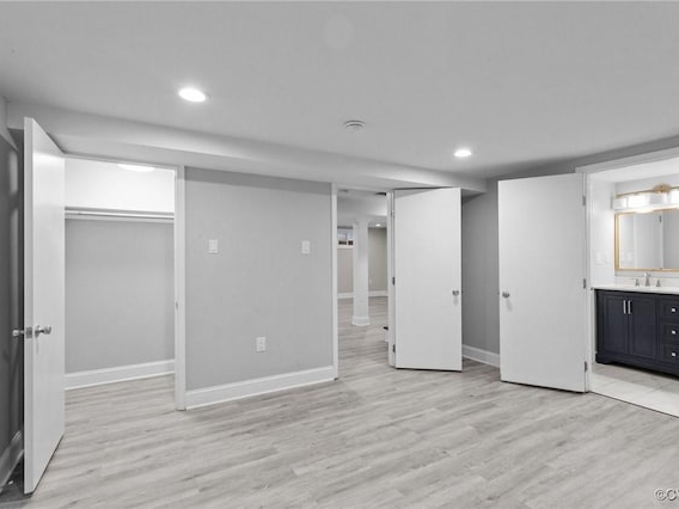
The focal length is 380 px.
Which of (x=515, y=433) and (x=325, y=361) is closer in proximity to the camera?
(x=515, y=433)

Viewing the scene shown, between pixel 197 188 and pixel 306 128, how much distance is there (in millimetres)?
1168

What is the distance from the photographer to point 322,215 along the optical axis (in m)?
3.97

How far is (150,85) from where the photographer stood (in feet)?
6.95

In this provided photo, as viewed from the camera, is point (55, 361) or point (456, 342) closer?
point (55, 361)

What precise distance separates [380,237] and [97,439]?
34.7 ft

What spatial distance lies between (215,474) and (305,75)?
231 centimetres

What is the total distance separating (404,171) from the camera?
12.9 feet

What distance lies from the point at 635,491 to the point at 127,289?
14.5 ft

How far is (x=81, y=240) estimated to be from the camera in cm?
384

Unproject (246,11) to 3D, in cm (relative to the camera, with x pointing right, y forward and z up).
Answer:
(-36, 149, 95)

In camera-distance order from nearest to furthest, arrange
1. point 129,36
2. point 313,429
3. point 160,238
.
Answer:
point 129,36 < point 313,429 < point 160,238

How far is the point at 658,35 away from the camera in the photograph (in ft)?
5.33

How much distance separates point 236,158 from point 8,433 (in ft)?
7.44

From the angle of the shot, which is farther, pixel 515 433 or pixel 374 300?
pixel 374 300

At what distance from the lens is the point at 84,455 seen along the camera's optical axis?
246 cm

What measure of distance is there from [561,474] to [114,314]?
4.09m

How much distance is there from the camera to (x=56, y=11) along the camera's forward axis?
4.92 ft

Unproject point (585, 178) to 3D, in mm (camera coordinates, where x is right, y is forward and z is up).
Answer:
(2314, 3550, 715)

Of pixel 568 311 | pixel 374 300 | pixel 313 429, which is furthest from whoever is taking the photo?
pixel 374 300

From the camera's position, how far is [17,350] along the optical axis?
2430 millimetres

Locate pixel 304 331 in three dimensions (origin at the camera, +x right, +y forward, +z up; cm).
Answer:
(-35, 386, -78)

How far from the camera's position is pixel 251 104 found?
239 cm
